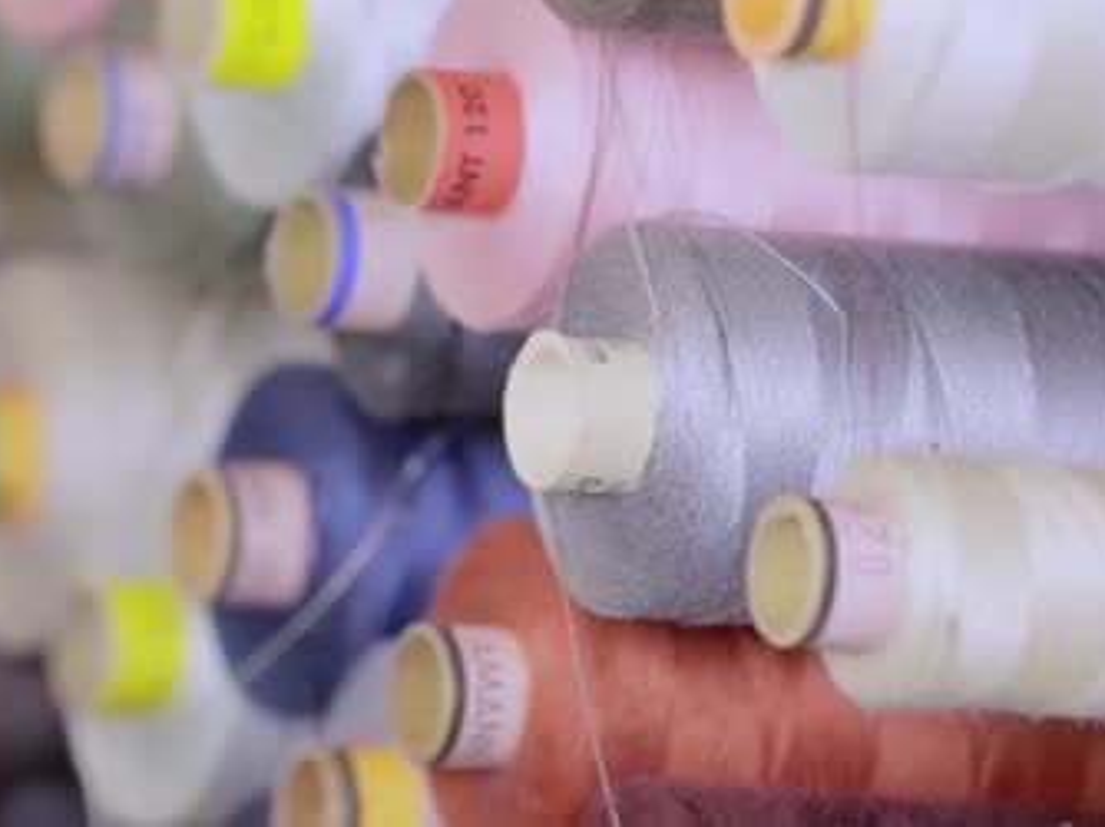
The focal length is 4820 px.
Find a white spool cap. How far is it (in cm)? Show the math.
Position in the image: (580, 415)
Endpoints: (574, 339), (587, 494)
Span in pixels = sqrt((587 - 574)**2 + (494 - 339)**2) = 156 px
Real span ~ 2.1 cm
Depth = focal length * real span / span in pixels = 4820 * 2.1 / 156 = 64.9 cm
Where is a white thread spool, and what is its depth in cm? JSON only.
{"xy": [84, 428], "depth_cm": 87.2}
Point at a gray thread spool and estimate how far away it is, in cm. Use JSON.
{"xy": [891, 385], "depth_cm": 65.1}
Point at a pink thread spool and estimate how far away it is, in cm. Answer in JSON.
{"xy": [656, 160], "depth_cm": 68.2}
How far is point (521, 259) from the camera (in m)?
0.70
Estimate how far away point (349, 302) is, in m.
0.73
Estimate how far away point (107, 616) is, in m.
0.82
